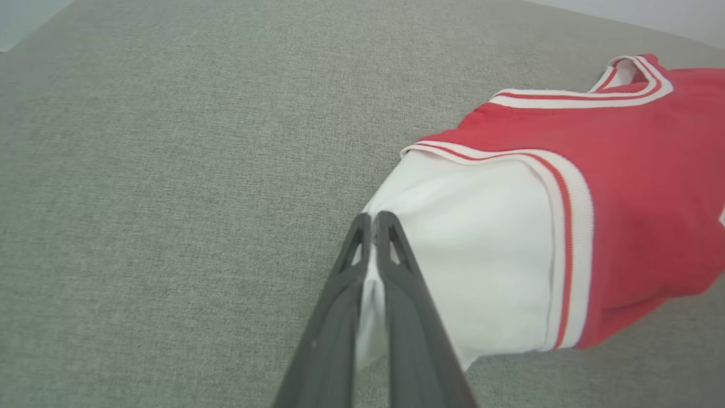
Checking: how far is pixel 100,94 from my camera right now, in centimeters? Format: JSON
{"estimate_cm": 20.7}

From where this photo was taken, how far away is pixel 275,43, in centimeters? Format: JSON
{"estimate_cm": 25.0}

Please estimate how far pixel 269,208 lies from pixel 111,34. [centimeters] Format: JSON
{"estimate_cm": 21.5}

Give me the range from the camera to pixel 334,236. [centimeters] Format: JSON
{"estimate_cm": 16.7}

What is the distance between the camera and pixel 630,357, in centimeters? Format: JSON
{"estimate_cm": 14.4}

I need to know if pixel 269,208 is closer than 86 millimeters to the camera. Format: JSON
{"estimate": false}

